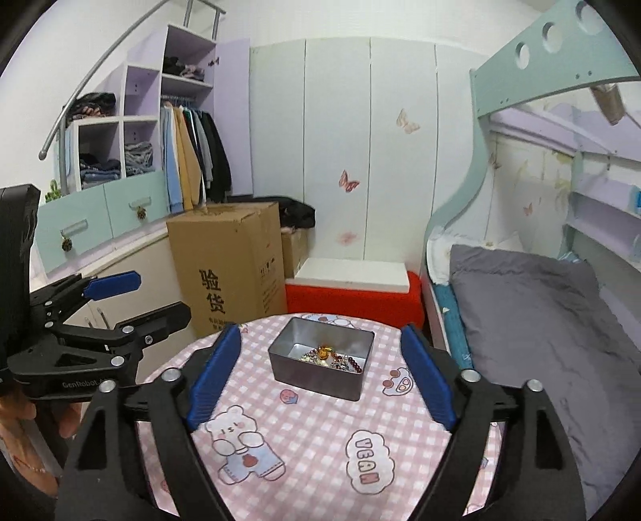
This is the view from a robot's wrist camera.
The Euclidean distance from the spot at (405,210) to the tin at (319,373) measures 1.262 metres.
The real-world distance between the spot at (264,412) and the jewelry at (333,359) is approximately 0.150 metres.
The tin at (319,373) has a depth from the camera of 0.317 metres.
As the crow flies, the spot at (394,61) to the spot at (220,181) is 1.255 metres.
